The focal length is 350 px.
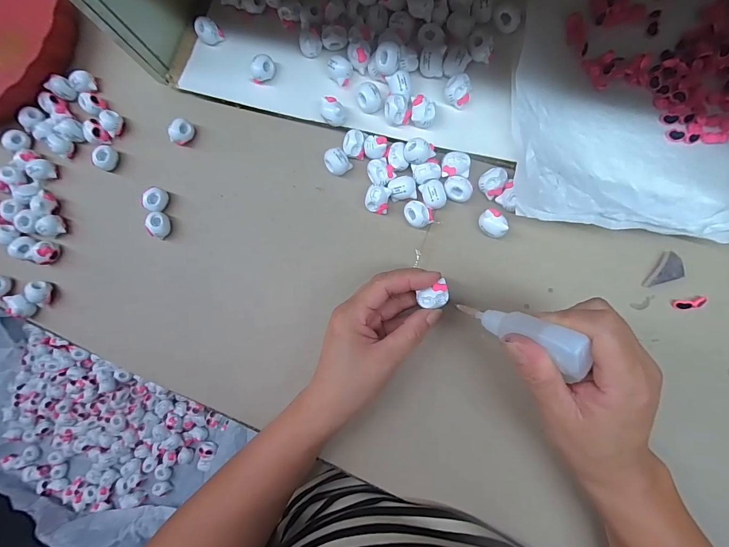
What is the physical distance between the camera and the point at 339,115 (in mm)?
320

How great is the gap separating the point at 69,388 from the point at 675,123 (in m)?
0.881

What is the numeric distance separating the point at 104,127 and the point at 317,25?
0.252 metres

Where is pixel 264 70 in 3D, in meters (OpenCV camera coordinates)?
(-0.098, -0.199, 0.340)

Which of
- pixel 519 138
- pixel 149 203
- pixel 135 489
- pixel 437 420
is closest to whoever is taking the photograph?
pixel 519 138

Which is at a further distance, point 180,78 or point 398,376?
point 180,78

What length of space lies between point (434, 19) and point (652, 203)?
24.8cm

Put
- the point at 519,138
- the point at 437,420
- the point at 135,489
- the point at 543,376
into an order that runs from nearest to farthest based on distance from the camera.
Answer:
the point at 543,376 < the point at 519,138 < the point at 437,420 < the point at 135,489

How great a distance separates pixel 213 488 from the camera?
0.286m

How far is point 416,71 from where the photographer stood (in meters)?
0.328

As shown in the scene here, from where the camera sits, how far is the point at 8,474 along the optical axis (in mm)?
662

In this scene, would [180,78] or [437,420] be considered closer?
[437,420]

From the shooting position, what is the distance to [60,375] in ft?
1.938

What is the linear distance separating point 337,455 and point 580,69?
0.411 meters

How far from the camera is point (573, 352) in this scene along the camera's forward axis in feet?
0.623

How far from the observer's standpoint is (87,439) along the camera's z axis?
602mm

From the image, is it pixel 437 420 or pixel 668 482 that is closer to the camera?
pixel 668 482

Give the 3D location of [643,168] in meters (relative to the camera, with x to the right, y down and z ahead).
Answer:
(0.233, -0.088, 0.290)

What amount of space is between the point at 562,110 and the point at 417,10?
157 millimetres

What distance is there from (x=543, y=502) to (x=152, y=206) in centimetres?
45.2

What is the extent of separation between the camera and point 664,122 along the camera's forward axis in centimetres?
29.3

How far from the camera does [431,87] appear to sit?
0.333m

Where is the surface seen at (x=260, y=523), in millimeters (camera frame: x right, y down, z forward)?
(-86, 209, 290)
